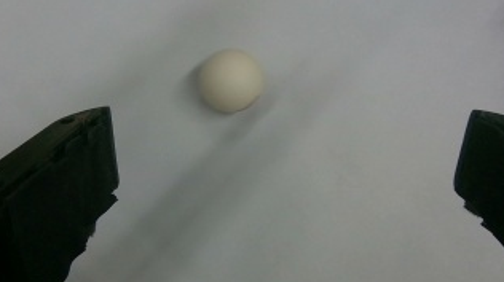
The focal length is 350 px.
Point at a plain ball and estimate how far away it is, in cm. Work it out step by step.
Location: (232, 72)
Opposite edges: (200, 81), (263, 81)
Span in the image = 263 - 200 = 63 px
Actual span: about 3.9 cm
Depth = focal length * actual span / span in the image = 350 * 3.9 / 63 = 21.7 cm
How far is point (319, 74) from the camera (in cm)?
24.9
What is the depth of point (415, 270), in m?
0.22
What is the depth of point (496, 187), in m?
0.08
